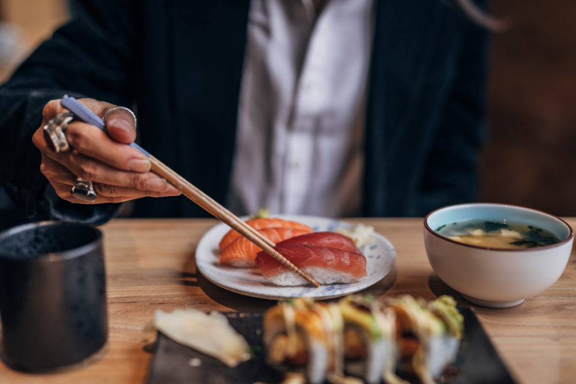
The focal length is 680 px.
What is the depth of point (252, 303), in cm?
50.7
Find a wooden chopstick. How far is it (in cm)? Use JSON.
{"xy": [190, 190], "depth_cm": 48.1}
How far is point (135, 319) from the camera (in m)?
0.487
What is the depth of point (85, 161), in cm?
49.0
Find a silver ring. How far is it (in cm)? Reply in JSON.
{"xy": [57, 132], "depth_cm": 47.4}
